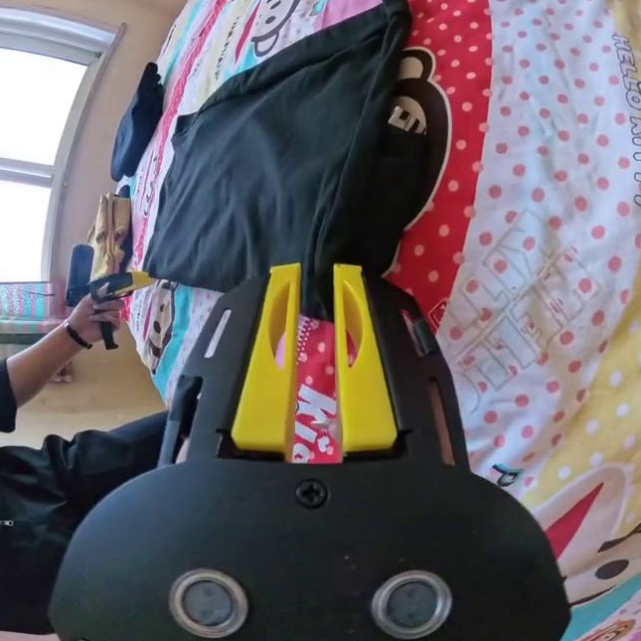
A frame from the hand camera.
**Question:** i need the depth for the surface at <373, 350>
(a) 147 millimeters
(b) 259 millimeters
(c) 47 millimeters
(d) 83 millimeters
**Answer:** d

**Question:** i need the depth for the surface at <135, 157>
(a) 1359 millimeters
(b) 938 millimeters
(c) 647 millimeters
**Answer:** c

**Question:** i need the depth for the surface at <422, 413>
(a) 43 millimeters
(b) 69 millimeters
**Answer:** b

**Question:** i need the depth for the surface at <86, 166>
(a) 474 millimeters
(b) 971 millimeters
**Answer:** b

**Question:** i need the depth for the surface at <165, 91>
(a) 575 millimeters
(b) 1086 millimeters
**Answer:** a

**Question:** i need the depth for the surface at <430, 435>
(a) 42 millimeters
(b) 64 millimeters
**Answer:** b

